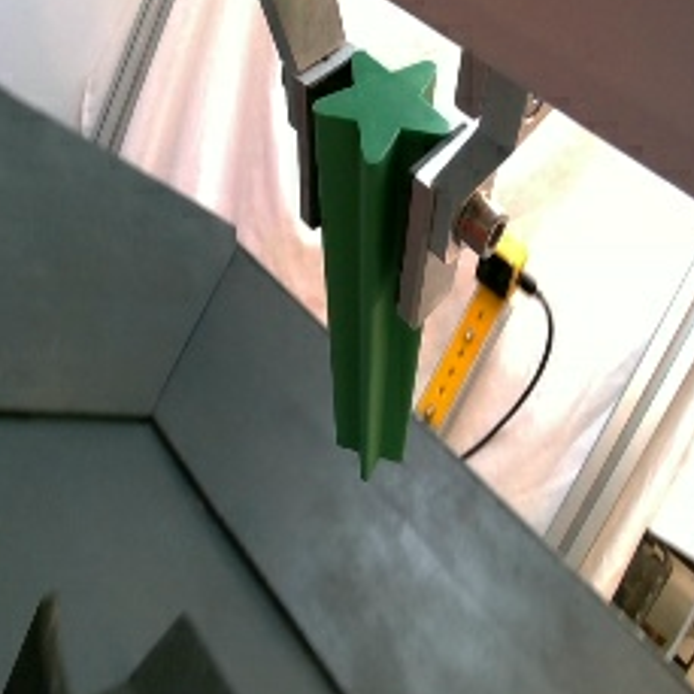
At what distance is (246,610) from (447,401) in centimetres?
28.4

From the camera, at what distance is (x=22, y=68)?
33.03 inches

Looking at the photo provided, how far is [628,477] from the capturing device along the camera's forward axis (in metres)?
0.477

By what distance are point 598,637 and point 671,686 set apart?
56mm

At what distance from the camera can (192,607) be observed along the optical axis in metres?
0.351

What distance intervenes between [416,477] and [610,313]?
0.853ft

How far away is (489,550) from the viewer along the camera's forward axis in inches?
17.07

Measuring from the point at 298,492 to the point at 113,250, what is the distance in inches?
10.22

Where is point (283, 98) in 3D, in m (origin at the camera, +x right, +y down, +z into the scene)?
(-0.100, -0.295, 0.745)

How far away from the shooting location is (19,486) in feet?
1.098

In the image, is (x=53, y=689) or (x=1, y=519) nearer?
(x=53, y=689)

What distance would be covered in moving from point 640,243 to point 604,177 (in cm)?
7.1

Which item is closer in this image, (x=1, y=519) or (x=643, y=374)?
(x=1, y=519)

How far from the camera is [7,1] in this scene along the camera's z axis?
793 mm

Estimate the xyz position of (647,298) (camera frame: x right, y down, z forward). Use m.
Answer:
(0.324, -0.039, 0.511)

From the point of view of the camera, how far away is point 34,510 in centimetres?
32.7

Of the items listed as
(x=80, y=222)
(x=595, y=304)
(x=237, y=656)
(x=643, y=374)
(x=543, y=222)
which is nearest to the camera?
(x=237, y=656)

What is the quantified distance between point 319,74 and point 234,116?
730 millimetres

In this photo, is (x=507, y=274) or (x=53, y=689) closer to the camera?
(x=53, y=689)

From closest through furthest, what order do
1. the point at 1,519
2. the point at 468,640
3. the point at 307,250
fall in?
the point at 1,519
the point at 468,640
the point at 307,250

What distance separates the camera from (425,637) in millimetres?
391

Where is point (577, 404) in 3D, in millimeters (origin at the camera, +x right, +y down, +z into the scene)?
(255, 48, 526)

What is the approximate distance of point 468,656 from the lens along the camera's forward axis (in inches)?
15.15
